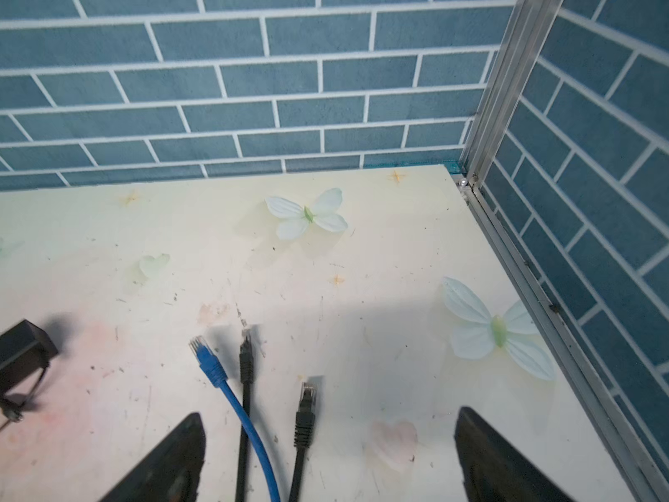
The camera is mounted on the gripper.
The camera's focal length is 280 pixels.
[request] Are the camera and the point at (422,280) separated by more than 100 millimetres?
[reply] yes
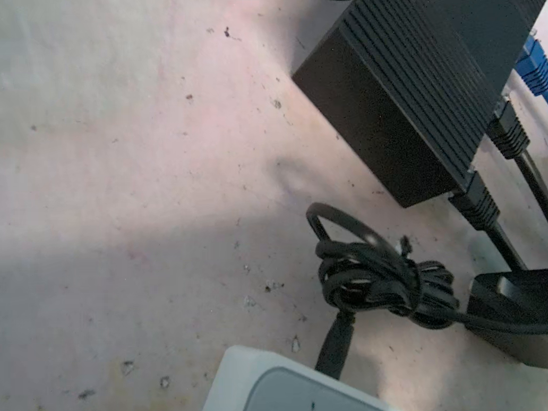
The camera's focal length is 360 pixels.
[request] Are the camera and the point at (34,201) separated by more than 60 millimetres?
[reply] yes
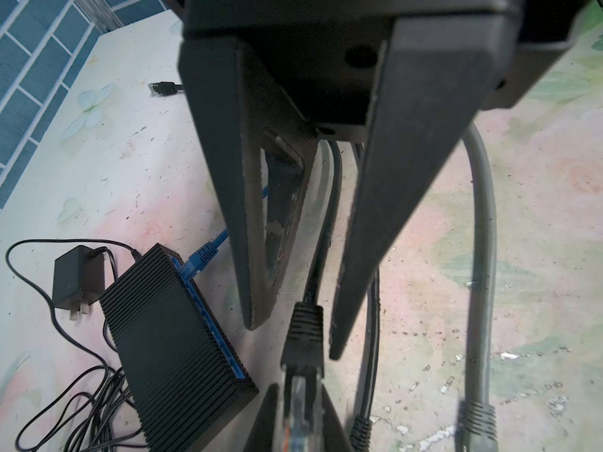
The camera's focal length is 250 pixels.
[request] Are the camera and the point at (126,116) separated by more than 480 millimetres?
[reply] no
